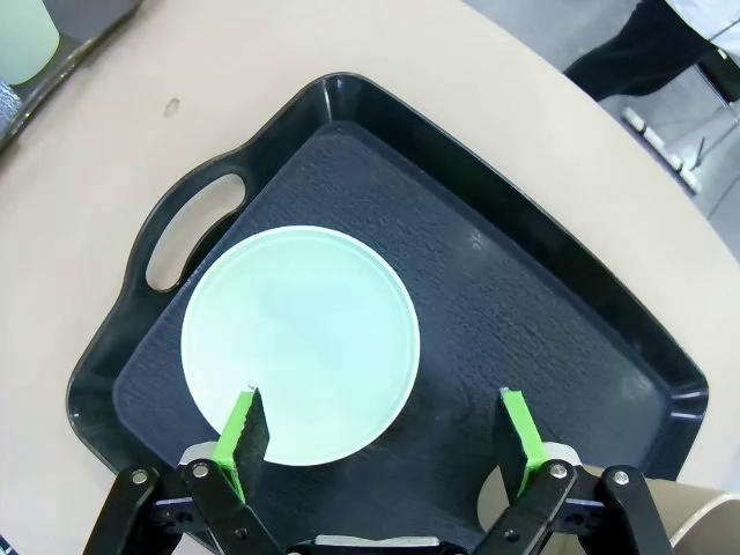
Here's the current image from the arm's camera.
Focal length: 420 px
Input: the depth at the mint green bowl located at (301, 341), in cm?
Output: 19.8 centimeters.
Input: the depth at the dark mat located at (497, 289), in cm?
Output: 26.4 centimeters.
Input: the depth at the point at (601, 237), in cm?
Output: 28.6 centimeters.
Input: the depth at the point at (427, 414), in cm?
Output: 24.4 centimeters.
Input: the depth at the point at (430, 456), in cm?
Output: 24.0 centimeters.
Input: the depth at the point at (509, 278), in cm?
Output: 26.7 centimeters.
